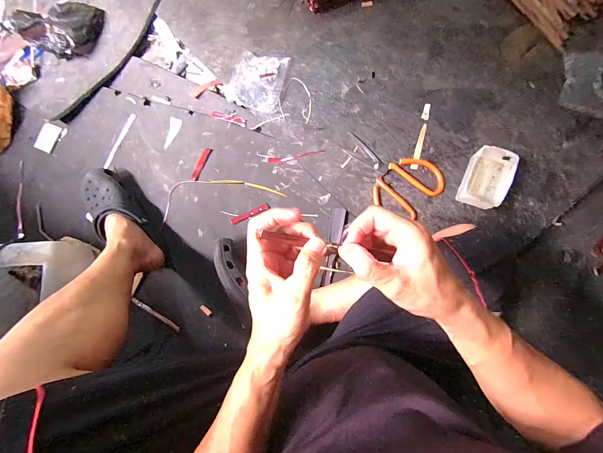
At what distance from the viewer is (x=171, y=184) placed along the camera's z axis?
24.79 inches

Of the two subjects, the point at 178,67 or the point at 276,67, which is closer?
the point at 276,67

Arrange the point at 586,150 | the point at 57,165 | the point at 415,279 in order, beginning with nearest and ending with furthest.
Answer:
the point at 415,279
the point at 586,150
the point at 57,165

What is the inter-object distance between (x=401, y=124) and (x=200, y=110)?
0.458 m

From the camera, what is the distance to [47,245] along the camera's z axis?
536 millimetres

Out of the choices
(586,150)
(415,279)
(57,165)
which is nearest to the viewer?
(415,279)

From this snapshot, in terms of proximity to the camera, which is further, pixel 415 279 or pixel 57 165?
pixel 57 165

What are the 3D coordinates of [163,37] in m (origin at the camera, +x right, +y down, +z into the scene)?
(-0.365, -0.501, 0.721)

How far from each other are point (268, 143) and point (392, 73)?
0.990ft

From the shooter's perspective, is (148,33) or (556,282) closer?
(556,282)

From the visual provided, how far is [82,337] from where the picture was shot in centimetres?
33.1

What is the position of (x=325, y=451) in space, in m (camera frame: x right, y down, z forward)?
(0.022, 0.209, 0.254)

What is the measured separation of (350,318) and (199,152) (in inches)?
19.22

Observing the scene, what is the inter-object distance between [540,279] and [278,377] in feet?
1.827

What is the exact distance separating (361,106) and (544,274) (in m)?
0.495

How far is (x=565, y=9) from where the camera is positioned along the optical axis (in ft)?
1.775

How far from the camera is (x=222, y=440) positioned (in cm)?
26.1

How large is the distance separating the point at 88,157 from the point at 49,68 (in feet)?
1.110

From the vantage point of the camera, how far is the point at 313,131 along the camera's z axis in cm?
59.2

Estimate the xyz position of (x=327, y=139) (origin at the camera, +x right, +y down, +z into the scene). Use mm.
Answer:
(57, -187, 585)

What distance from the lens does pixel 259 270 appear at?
0.259 meters

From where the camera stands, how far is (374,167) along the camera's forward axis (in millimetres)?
566

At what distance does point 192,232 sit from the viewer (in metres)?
0.629
